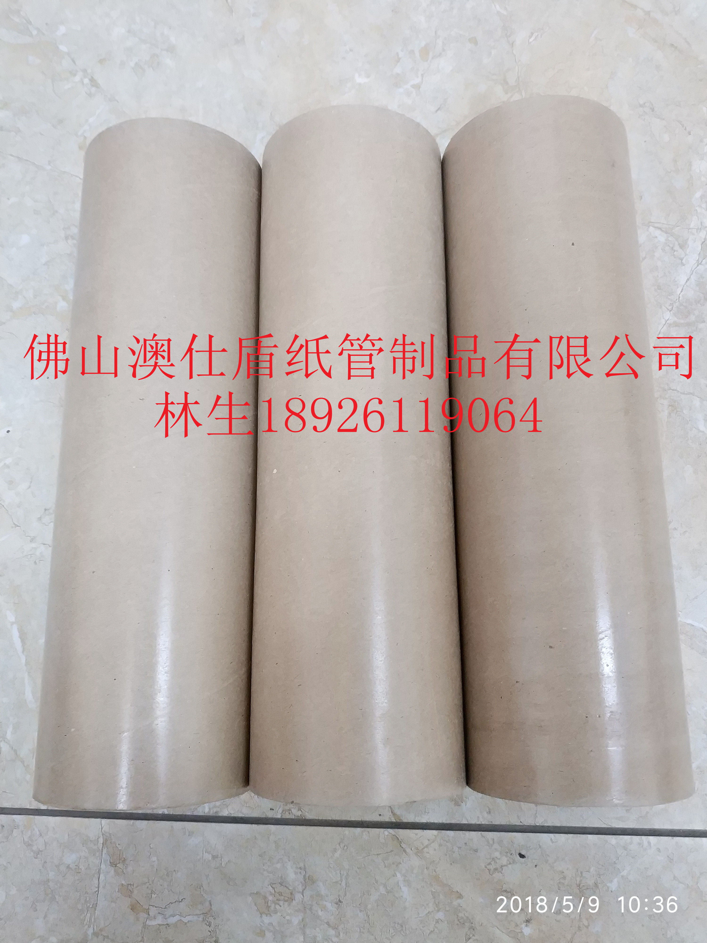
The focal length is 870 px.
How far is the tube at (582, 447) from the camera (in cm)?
42.7
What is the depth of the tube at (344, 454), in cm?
43.1
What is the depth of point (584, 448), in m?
0.379
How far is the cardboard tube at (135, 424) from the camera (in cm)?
43.6
